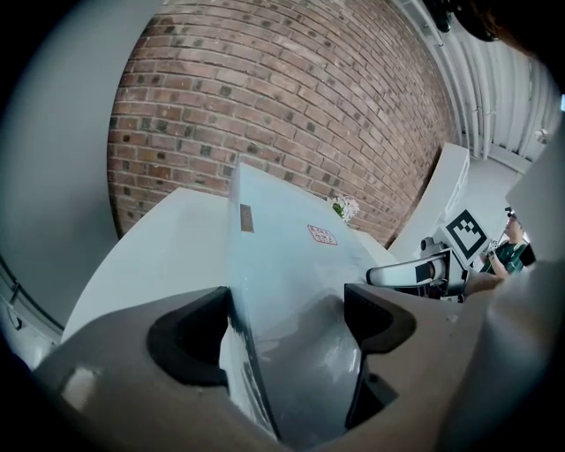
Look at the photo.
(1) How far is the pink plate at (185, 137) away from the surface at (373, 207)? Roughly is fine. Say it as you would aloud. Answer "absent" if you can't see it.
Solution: absent
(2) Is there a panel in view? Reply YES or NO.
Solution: YES
